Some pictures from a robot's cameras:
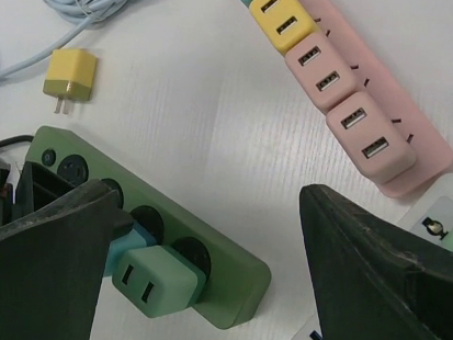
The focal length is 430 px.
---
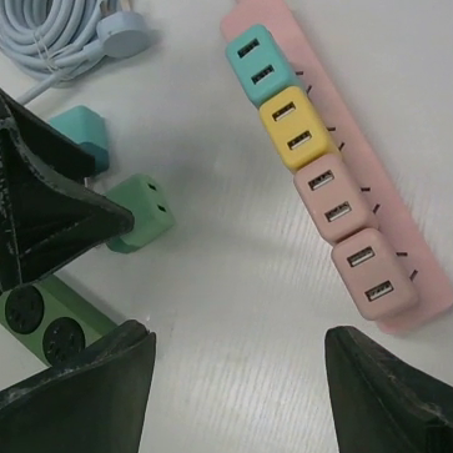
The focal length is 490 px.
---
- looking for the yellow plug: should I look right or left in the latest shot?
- right
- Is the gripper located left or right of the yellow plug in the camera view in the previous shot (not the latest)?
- right
